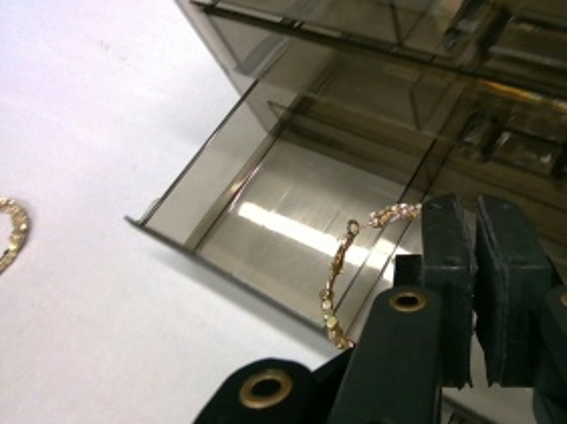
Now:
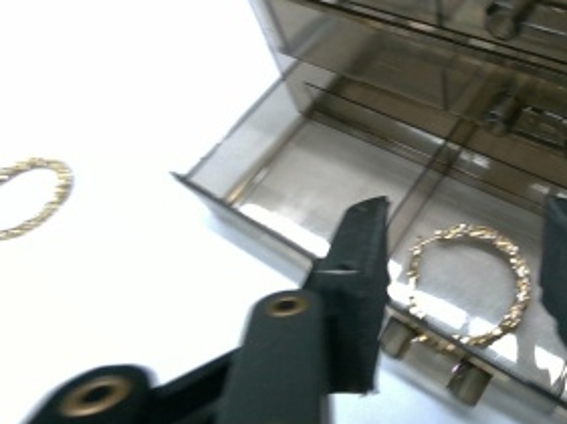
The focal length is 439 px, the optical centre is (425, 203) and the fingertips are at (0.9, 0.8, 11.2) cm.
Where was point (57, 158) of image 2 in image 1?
[13, 197]
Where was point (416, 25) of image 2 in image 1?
[375, 45]
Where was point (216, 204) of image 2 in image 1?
[179, 252]
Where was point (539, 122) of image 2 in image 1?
[520, 148]
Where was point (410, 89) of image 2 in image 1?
[379, 110]
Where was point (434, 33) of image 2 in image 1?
[396, 53]
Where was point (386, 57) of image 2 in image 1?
[349, 76]
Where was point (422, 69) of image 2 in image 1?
[389, 90]
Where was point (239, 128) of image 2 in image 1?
[197, 161]
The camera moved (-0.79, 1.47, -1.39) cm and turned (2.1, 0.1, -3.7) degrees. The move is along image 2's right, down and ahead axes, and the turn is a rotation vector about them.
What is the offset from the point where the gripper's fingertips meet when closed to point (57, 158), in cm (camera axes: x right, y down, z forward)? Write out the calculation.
In image 1: (13, 197)
Lens distortion: small
Without the rotation = (13, 197) rotated by (-2.1, -0.1, 3.7) degrees = (13, 186)
Shift in x = 13 - 57 = -44 px
Pixels from centre = 13 - 425 = -412 px
Depth = (focal length × move right - pixels from centre × move ahead) / shift = (439 × (-0.79) - (-412) × (-1.39)) / (-44) = (-346.81 - 572.68) / (-44) = -919.49 / (-44) = 20.9 cm
Right of the camera ≈ -17.7 cm
Down from the camera ≈ -2.1 cm
From the fingertips = (right, down, depth) - fingertips = (-17.7, -2.1, 20.9) - (0.9, 0.8, 11.2) = (-18.6, -2.9, 9.7) cm
If I closed now, would that point be between the fingertips? no
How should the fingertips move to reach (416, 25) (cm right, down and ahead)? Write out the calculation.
In image 1: (375, 45)
Lens distortion: small
Without the rotation = (375, 45) rotated by (-2.1, -0.1, 3.7) degrees = (385, 60)
Shift in y = 60 - 25 = 35 px
Pixels from centre = 60 - 203 = -143 px
Depth = (focal length × move down - pixels from centre × move ahead) / shift = (439 × 1.47 - (-143) × (-1.39)) / 35 = (645.33 - 198.77) / 35 = 446.56 / 35 = 12.8 cm
Right of the camera = (x - centre x) × depth / focal length = (416 - 425) × 12.8 / 439 = -0.3 cm
Down from the camera = (y - centre y) × depth / focal length = (25 - 203) × 12.8 / 439 = -5.2 cm
From the fingertips = (right, down, depth) - fingertips = (-0.3, -5.2, 12.8) - (0.9, 0.8, 11.2) = (-1.2, -6.0, 1.6) cm
If I closed now, would that point be between the fingertips? no
